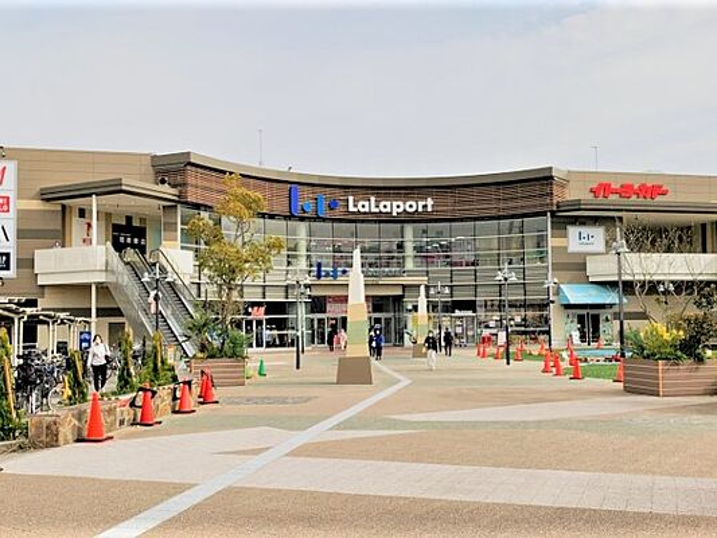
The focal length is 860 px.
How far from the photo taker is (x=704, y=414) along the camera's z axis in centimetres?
1535

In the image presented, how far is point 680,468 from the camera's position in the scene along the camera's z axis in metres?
10.1

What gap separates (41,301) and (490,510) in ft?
125

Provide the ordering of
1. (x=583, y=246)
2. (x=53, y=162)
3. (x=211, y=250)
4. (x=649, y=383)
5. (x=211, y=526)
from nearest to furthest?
1. (x=211, y=526)
2. (x=649, y=383)
3. (x=211, y=250)
4. (x=53, y=162)
5. (x=583, y=246)

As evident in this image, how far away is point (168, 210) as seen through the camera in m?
46.2

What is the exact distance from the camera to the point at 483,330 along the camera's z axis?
187 ft

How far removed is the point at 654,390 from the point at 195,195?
32.0 metres

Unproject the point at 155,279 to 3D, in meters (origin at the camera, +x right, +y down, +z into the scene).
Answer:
(-8.61, 0.43, 36.56)

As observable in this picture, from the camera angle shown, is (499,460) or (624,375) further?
(624,375)

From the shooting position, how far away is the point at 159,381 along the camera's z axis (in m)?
18.5

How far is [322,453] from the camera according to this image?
11586 mm

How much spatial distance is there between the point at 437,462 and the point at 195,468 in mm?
3002

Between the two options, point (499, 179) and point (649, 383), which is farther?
point (499, 179)

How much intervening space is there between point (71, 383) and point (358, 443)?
5754 mm

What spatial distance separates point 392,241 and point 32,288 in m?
24.7

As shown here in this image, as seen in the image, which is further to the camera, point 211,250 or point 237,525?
point 211,250

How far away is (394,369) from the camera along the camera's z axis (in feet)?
106

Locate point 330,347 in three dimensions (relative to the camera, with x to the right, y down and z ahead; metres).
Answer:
(-1.81, 5.03, 55.19)

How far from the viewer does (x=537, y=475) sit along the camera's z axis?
9.81m

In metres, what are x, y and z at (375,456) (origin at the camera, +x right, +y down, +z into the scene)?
(0.23, 2.45, 11.28)

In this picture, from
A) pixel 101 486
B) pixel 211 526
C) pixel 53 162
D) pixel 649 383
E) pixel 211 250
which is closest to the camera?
pixel 211 526

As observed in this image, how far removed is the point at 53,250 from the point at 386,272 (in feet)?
78.0

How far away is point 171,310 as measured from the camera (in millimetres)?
38587
